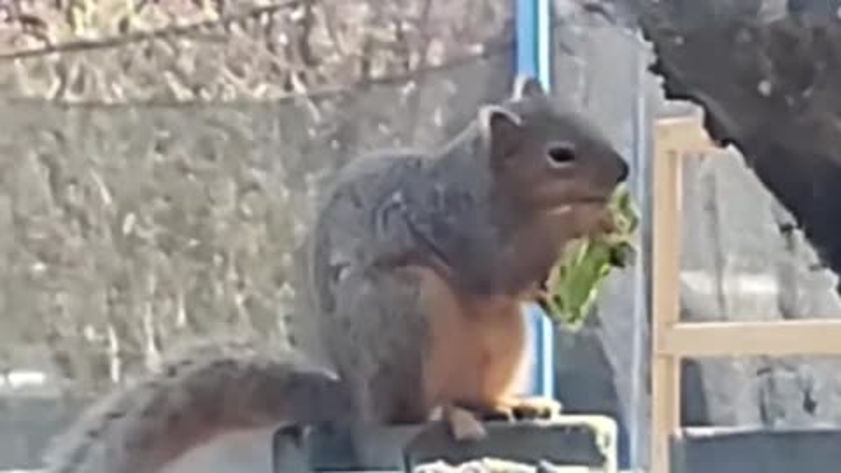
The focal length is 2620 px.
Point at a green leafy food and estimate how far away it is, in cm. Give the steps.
Position in the image: (591, 263)
Edges: (552, 319), (633, 204)
Span in the image = sqrt((633 - 552)**2 + (319 - 204)**2) = 141 px
True span ~ 5.5 cm
Distance from the camera = focal length * true span / span in the image = 2620 * 5.5 / 141 = 102.2 cm
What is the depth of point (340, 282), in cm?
103.0
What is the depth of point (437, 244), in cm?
101.6
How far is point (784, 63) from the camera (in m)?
0.720
